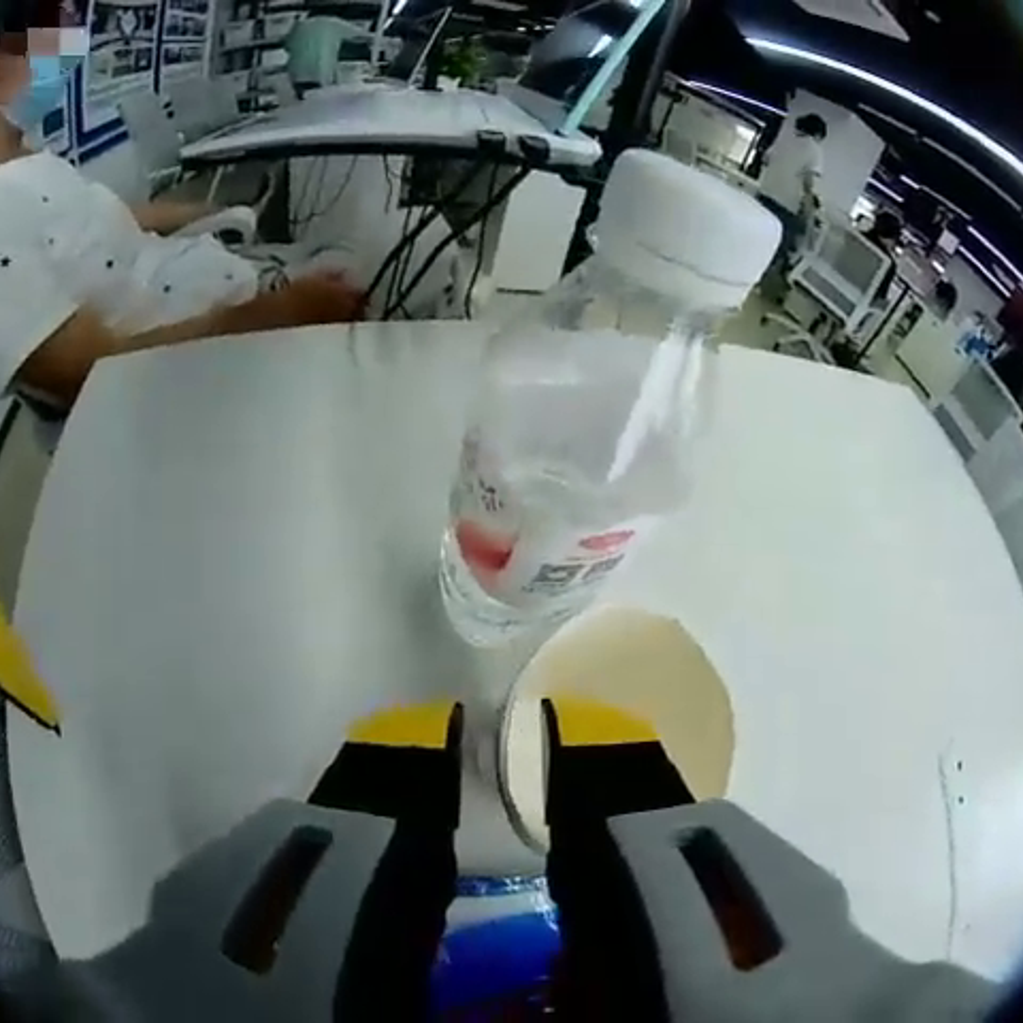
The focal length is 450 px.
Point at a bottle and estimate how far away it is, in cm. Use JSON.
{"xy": [589, 406], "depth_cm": 8.1}
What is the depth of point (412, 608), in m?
0.187
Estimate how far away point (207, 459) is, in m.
0.207
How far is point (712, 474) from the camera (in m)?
0.276
